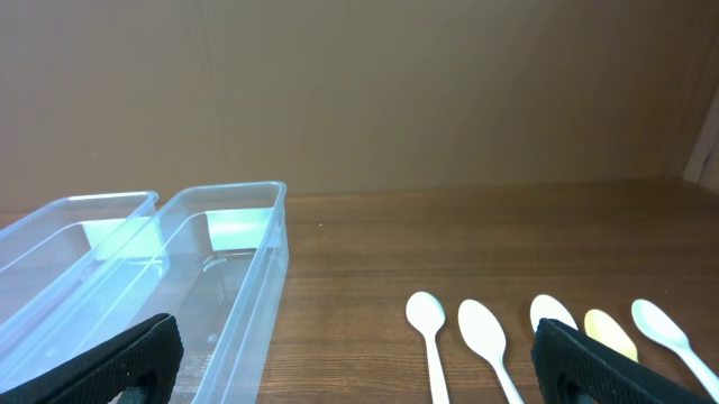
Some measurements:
Question: how far till the fingertips are even with the larger spoon at 657,327
In inches, please. Leave out the unit.
Answer: 6.7

Question: Is the yellow spoon at 602,329 beyond where the jaws end up after a 3.2 inches advance along their pointing direction? Write 1 for yes and 0 for no.
Answer: 1

Question: What lateral correction lines the TCP up with the yellow spoon at 602,329, in inches? Leave out the unit. Use signs: + is right.
Answer: 8.4

Question: Please say if the larger spoon at 657,327 is on the left or right of the tool.
Answer: right

